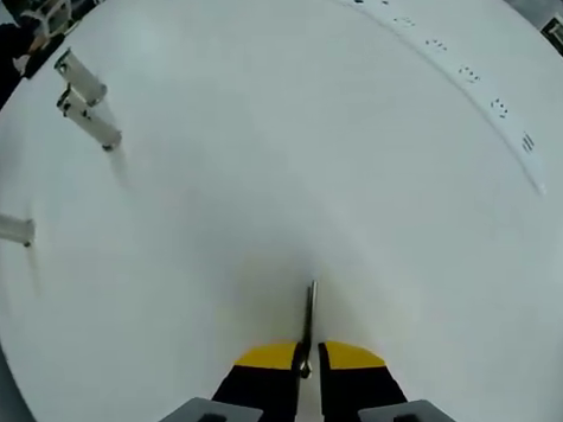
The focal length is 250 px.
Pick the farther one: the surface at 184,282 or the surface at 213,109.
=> surface at 213,109
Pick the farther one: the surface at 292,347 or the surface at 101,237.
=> surface at 101,237
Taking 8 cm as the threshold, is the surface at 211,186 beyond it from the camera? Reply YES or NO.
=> YES.
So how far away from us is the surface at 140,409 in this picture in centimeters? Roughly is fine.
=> 11
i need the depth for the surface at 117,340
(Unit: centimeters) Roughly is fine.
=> 12
